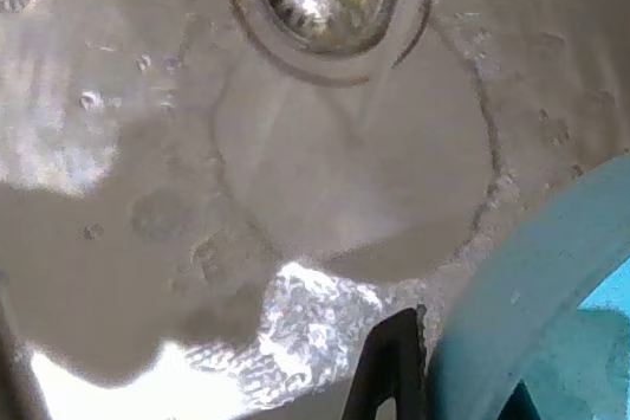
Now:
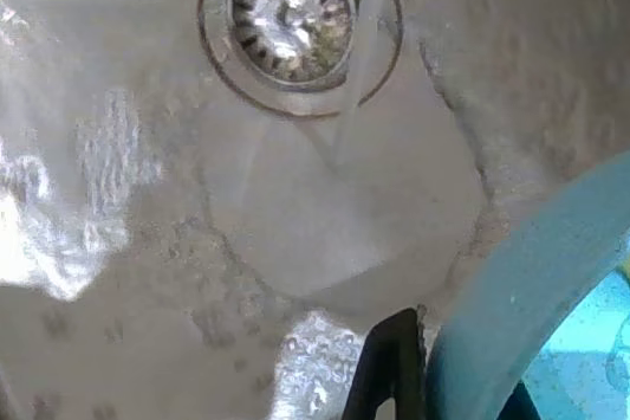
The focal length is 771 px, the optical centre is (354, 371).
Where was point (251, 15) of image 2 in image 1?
out of view
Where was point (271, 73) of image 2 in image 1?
[296, 32]
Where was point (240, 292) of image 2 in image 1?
[249, 252]
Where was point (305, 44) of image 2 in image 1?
[332, 5]
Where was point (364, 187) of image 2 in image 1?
[380, 157]
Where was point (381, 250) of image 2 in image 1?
[392, 221]
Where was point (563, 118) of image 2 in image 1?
[581, 104]
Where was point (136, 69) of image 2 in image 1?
[161, 17]
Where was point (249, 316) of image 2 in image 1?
[258, 275]
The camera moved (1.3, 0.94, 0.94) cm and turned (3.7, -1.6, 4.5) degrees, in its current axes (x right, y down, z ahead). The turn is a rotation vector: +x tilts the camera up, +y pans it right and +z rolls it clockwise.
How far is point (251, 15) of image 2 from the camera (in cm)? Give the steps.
In image 1: out of view, so can't triangulate
Depth ≈ 44.2 cm
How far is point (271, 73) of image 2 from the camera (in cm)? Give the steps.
In image 1: (296, 32)
Lens distortion: small
Without the rotation = (296, 32) rotated by (-3.7, 1.6, -4.5) degrees = (295, 95)
Shift in x = 295 - 271 = 24 px
Pixels from centre = 295 - 354 = -59 px
Depth = (focal length * move right - pixels from centre * move ahead) / shift = (771 * 1.3 - (-59) * 0.94) / 24 = (1002.3 - (-55.46)) / 24 = 1057.76 / 24 = 44.1 cm
